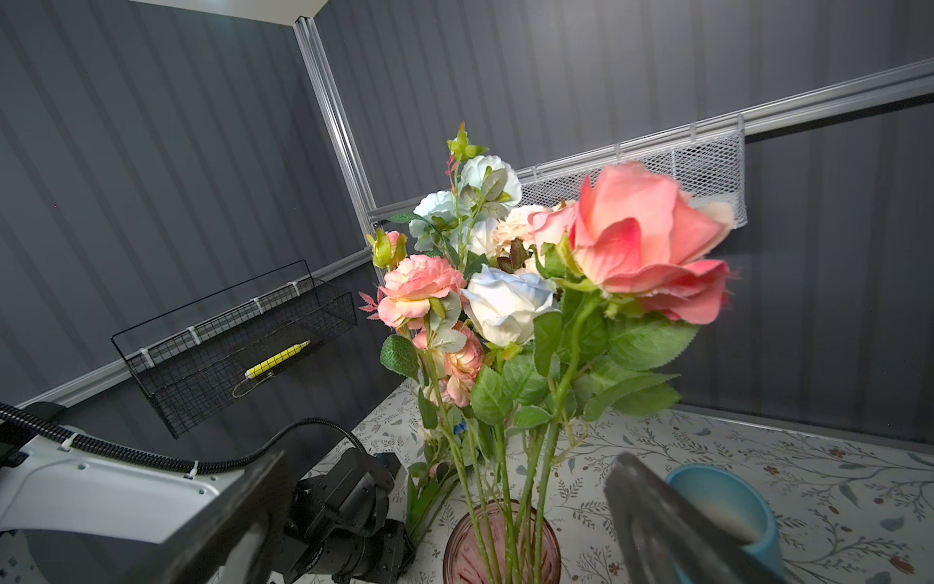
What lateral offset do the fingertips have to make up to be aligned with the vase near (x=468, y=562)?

1.3 centimetres right

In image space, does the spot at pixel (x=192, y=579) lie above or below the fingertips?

Below

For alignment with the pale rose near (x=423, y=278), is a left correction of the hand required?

Yep

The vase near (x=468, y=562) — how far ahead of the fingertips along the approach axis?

About 9.5 centimetres

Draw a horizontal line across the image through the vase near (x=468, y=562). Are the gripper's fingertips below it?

Nope

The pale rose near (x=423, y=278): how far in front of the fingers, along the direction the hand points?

About 16.0 centimetres

